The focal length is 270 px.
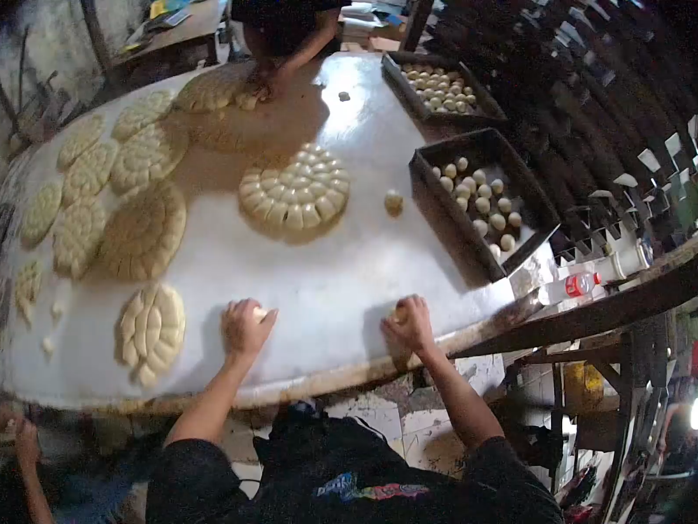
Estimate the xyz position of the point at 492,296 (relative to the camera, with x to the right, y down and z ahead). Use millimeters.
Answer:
(374, 88, 621)

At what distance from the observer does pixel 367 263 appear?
59.2 cm

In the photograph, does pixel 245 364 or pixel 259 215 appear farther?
pixel 259 215

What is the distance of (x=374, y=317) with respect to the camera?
55.6 cm

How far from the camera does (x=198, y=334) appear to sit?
481 mm

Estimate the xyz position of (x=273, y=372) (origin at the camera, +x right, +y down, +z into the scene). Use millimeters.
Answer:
(-146, 216, 481)

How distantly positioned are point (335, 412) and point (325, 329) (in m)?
0.970

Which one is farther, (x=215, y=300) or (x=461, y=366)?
(x=461, y=366)

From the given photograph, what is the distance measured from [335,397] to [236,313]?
104.4 cm

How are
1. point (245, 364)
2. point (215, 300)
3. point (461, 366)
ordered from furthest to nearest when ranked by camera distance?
point (461, 366)
point (215, 300)
point (245, 364)

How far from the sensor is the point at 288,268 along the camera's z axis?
554mm

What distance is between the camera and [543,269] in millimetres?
709

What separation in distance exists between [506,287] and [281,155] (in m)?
0.706

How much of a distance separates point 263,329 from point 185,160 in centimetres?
50.0

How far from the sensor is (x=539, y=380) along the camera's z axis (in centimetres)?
145.8

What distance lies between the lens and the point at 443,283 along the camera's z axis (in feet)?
2.018

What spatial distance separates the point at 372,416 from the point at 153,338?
1.194 meters

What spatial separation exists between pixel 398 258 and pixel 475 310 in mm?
243

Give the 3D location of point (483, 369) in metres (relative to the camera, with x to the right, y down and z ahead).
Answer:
(0.865, 0.675, 1.454)

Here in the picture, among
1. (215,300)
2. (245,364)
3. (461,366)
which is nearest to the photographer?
(245,364)

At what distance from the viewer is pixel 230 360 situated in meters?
0.428

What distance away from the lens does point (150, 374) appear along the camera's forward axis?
0.401 metres
